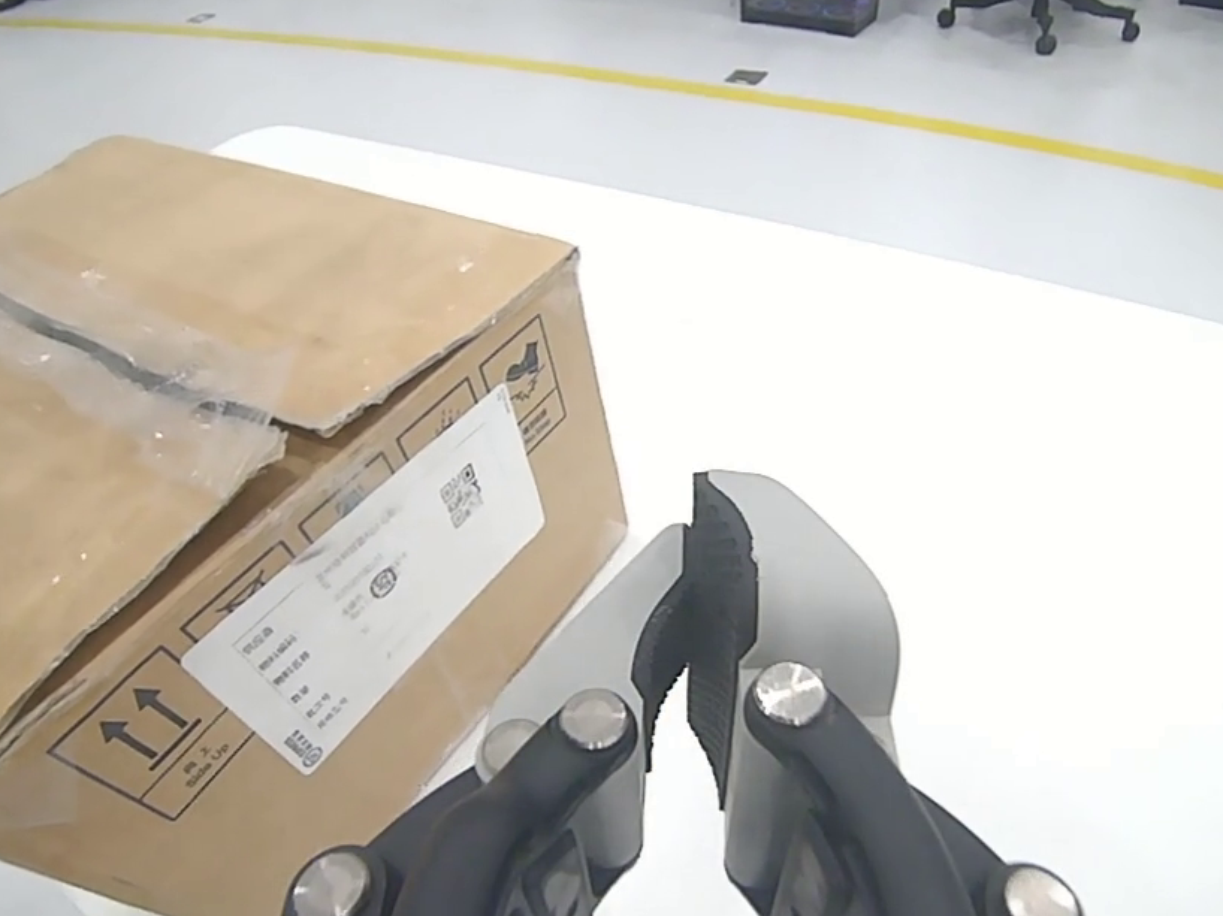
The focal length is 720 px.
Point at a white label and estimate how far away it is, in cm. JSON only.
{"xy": [305, 658], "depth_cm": 21.9}
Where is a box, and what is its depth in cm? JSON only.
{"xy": [172, 401], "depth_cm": 20.9}
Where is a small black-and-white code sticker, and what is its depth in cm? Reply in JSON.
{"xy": [459, 493], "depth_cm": 25.3}
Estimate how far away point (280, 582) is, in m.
0.202
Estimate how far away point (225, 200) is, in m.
0.290
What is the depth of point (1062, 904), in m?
0.070
